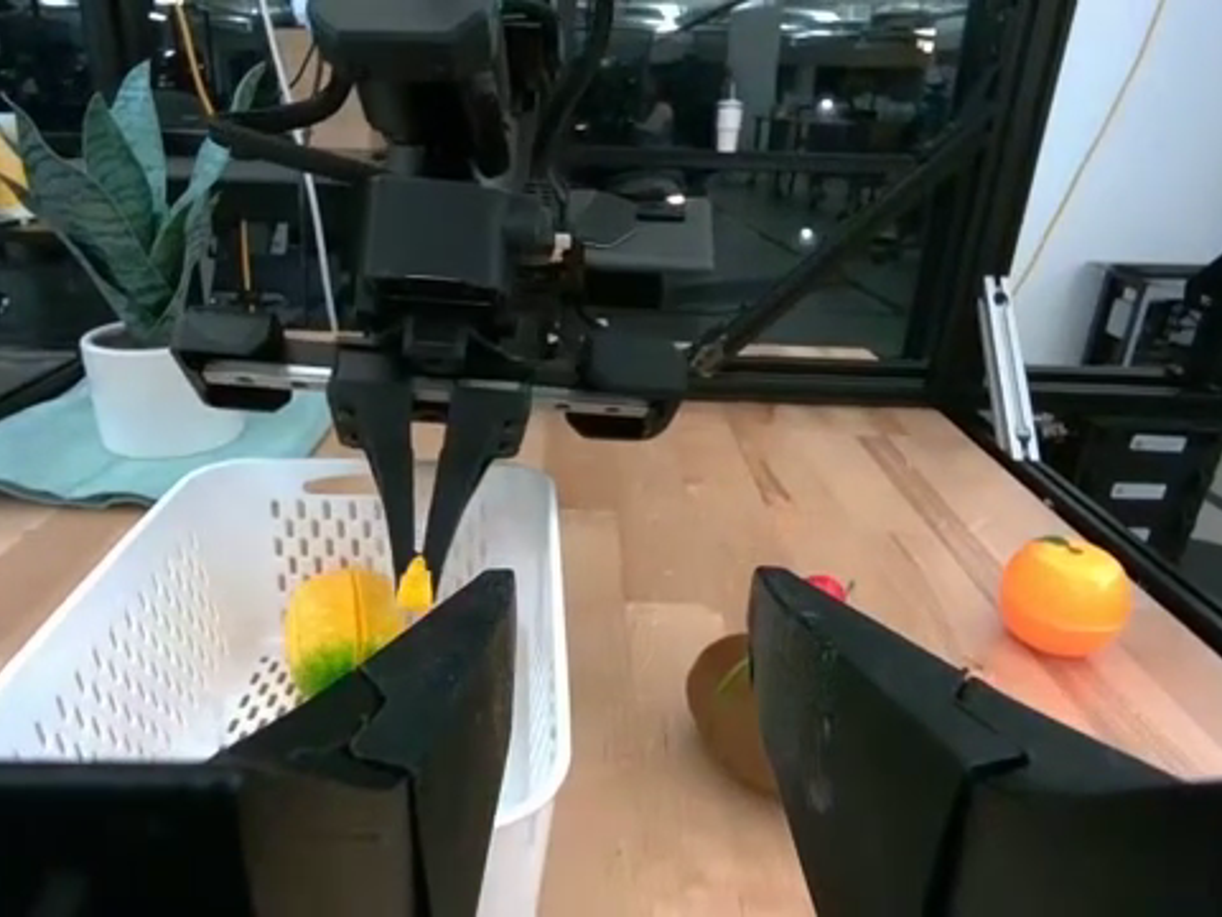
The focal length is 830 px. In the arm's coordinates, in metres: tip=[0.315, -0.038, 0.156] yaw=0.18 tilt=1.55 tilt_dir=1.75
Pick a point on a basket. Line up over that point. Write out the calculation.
Basket: pixel (143, 678)
Where the gripper would land: below the picture
Error right in the picture: about -0.143 m
Error up in the picture: about 0.130 m
Picture right, in the arm's axes = (cos(yaw), sin(yaw)) = (cos(0.18), sin(0.18)) = (0.984, 0.179)
Picture up, in the arm's axes = (-sin(yaw), cos(yaw)) = (-0.179, 0.984)
Move = error right * picture right + error up * picture up = -0.143 * (0.984, 0.179) + 0.130 * (-0.179, 0.984) = (-0.164, 0.102) m
Target = tip + move = (0.315, -0.038) + (-0.164, 0.102) = (0.151, 0.064) m
Length of the move = sqrt((-0.164)^2 + 0.102^2) = 0.193 m
Lined up to begin with (within 0.02 m)? 0.193 >= 0.02, so no
